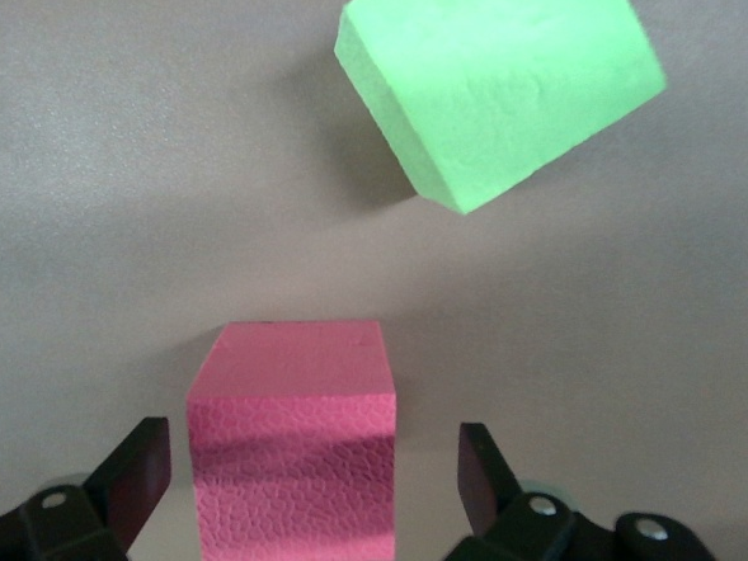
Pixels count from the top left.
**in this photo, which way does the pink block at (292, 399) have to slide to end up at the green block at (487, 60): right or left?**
Right

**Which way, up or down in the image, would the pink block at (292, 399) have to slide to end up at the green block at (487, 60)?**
Up

